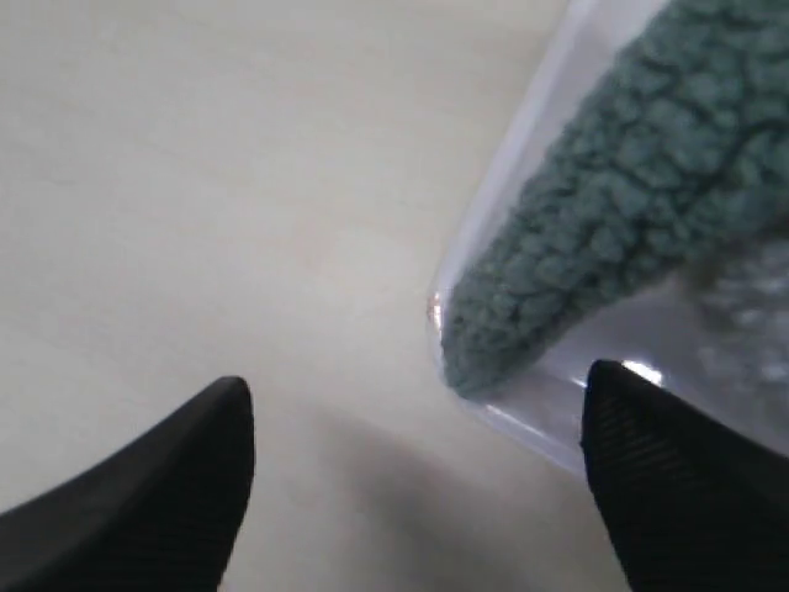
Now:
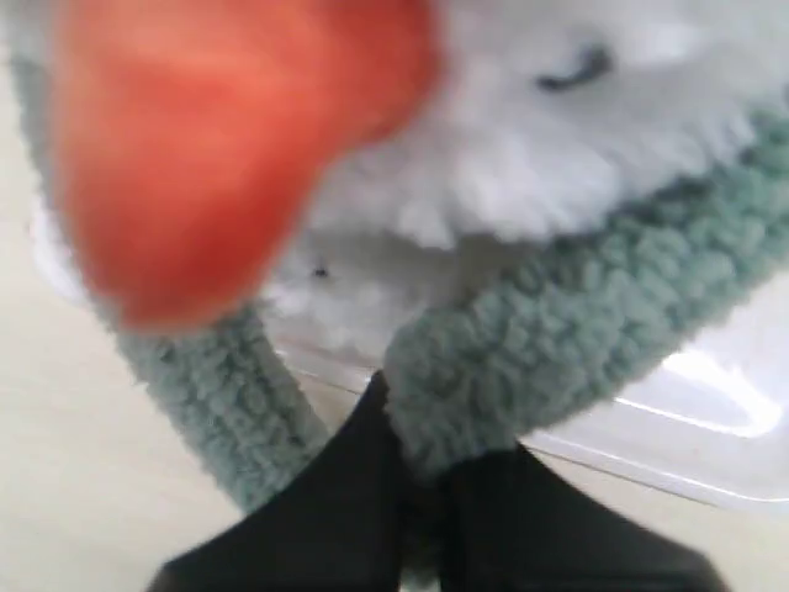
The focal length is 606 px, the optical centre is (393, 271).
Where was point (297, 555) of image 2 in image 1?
on the gripper
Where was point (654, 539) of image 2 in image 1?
on the gripper
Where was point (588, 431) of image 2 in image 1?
out of view
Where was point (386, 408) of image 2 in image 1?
on the gripper
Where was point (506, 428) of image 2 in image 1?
moved
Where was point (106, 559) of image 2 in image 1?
out of view
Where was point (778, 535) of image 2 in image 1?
out of view
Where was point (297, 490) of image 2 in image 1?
on the gripper
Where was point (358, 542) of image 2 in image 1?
on the gripper
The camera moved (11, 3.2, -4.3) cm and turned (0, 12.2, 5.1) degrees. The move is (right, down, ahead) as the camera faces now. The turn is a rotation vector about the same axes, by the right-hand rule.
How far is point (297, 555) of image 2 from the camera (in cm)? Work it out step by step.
In image 1: it moves with the camera, so can't triangulate
Depth ≈ 5.7 cm
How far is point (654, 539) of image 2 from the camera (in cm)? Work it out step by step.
In image 1: it moves with the camera, so can't triangulate
Depth ≈ 5.9 cm
